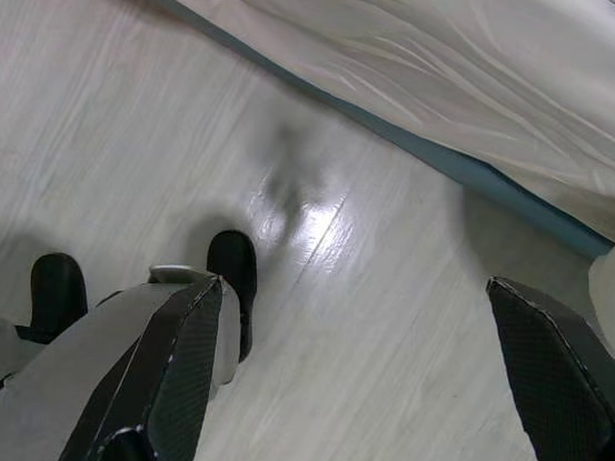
**Question:** Which of point 331,252 and point 482,108 is at the front, depth-wise? Answer in a sentence.
**Answer:** From the camera's viewpoint, the closer of point 331,252 and point 482,108 is point 482,108.

**Question:** distance from point 347,192 to point 331,252 (millimetres)? Answer in a sentence.
**Answer:** Taking depth into account, point 347,192 and point 331,252 are 92 mm apart.

**Question:** How distant is point 138,266 from point 212,172 (millimetres)? Answer in a sentence.
**Answer:** Point 212,172 and point 138,266 sit about 172 mm from each other.

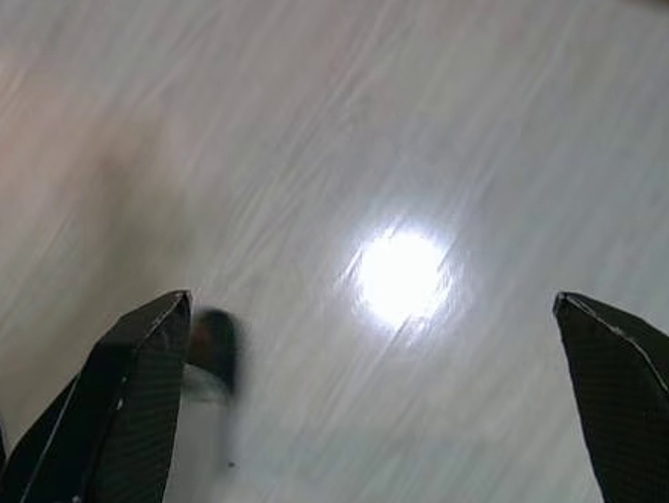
**Question:** distance from point 367,353 to point 471,266 (millimetres)? Answer in a sentence.
**Answer:** Taking depth into account, point 367,353 and point 471,266 are 152 mm apart.

**Question:** How distant is point 498,179 from point 491,502 (millimetres)? Answer in a sentence.
**Answer:** Point 491,502 and point 498,179 sit about 360 mm from each other.

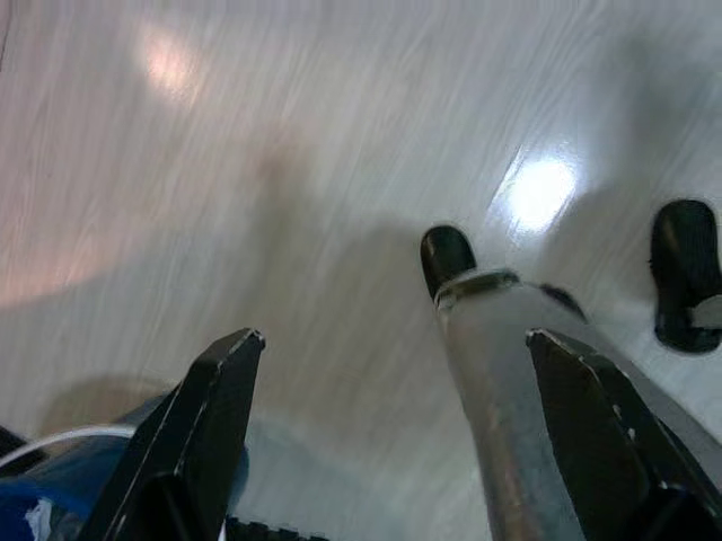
**Question:** distance from point 280,162 to point 392,132 (millimetres)? Answer in a sentence.
**Answer:** Taking depth into account, point 280,162 and point 392,132 are 167 mm apart.

**Question:** How distant is point 617,446 from point 502,24 (millimetres)? Answer in a sentence.
**Answer:** Point 502,24 and point 617,446 sit about 627 mm from each other.

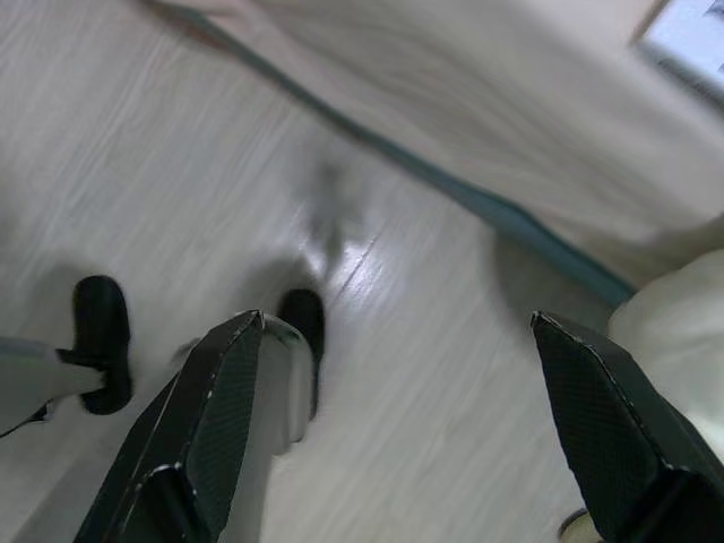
**Question:** distance from point 508,24 to point 414,325 (millimetres)? Answer in a sentence.
**Answer:** Taking depth into account, point 508,24 and point 414,325 are 505 mm apart.

**Question:** How distant is point 243,157 from point 258,335 (millimetres)? Answer in a sentence.
**Answer:** Point 258,335 and point 243,157 sit about 580 mm from each other.

